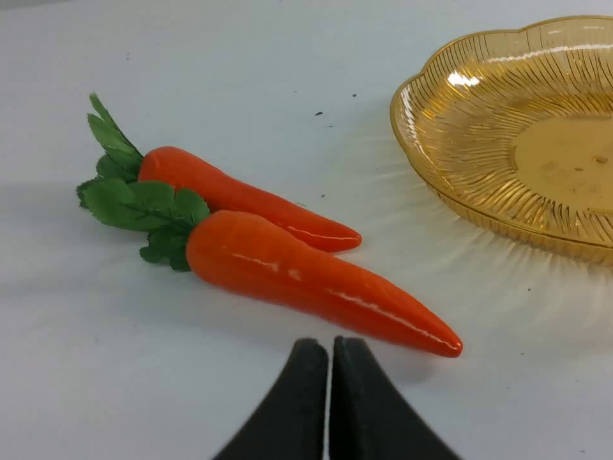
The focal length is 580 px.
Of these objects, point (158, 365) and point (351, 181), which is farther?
point (351, 181)

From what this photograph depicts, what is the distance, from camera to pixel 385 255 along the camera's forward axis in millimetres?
301

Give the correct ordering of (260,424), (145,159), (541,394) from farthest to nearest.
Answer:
1. (145,159)
2. (541,394)
3. (260,424)

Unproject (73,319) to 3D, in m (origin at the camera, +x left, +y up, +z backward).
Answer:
(0.114, -0.044, -0.285)

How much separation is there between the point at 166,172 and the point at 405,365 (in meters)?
0.146

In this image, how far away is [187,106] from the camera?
0.437m

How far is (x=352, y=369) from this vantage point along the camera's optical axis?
99mm

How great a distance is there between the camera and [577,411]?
0.229m

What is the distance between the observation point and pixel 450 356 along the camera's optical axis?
0.235 metres

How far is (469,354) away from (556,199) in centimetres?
11.4

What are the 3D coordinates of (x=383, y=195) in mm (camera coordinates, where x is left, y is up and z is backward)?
(-45, 20, -337)

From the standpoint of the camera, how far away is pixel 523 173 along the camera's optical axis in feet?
1.084

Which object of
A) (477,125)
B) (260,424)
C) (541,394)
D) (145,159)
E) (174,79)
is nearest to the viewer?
(260,424)

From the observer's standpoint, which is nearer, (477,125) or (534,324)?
(534,324)

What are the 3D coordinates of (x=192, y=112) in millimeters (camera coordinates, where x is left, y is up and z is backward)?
(84, 86, -428)

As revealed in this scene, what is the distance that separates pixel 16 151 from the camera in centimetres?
40.3

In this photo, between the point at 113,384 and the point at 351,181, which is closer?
the point at 113,384

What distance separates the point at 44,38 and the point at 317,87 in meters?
0.284

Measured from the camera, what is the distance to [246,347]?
0.870 feet

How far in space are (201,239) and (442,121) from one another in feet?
0.597

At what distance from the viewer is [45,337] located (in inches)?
10.97

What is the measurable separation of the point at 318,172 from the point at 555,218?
0.140 m

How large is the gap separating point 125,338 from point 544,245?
0.205 metres
